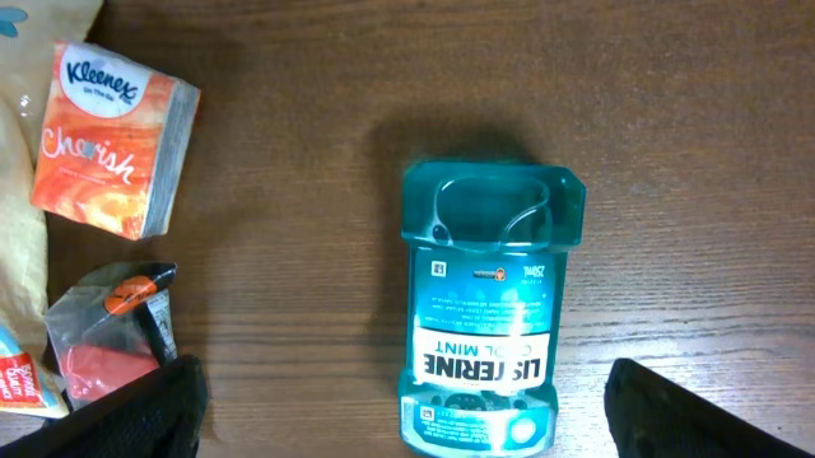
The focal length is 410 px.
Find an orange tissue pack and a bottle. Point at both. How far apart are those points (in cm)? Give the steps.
Orange tissue pack: pixel (120, 112), depth: about 17.1 cm
Bottle: pixel (490, 214), depth: about 16.4 cm
Difference across the image: about 15.9 cm
Depth difference = 17.1 - 16.4 = 0.7 cm
Straight-line distance = sqrt(difference across the image^2 + depth difference^2) = sqrt(15.9^2 + 0.7^2) = 15.9 cm
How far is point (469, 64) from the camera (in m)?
0.19
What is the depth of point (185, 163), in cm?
20.4
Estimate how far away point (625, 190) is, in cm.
19.7
